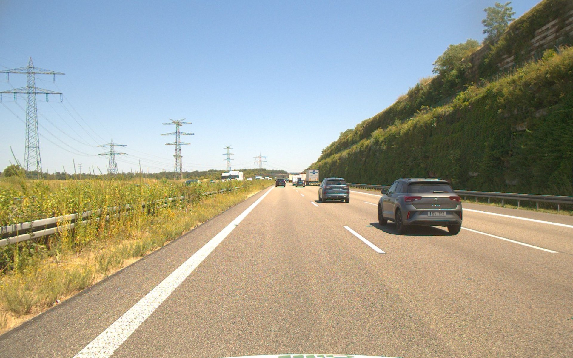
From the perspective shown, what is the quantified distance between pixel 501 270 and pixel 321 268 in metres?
3.04

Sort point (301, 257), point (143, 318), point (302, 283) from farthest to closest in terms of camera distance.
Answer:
point (301, 257), point (302, 283), point (143, 318)

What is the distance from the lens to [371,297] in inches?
248

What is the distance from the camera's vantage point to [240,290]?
22.0 ft

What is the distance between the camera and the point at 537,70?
109ft

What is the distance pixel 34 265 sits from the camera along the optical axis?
269 inches

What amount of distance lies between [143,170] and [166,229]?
10.1ft

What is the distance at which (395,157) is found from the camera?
70.8 m

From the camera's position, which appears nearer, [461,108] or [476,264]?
[476,264]

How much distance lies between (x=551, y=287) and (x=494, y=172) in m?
31.6

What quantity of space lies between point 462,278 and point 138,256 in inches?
238

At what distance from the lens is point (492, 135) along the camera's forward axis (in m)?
38.5

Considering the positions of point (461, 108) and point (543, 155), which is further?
point (461, 108)

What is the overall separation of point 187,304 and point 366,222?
40.2 ft

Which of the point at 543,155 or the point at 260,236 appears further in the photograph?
the point at 543,155

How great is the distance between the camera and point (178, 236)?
1262cm

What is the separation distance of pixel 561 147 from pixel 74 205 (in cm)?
2680

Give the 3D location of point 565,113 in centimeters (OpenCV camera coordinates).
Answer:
(1607, -349, 2819)

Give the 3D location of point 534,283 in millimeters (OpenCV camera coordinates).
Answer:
(3630, 1535, 7205)

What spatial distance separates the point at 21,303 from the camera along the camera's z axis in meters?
5.48

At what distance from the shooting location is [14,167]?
30.5 feet

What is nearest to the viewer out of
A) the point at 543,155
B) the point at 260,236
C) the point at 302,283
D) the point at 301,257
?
the point at 302,283

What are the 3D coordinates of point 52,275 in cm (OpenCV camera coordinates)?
(-344, 137, 695)
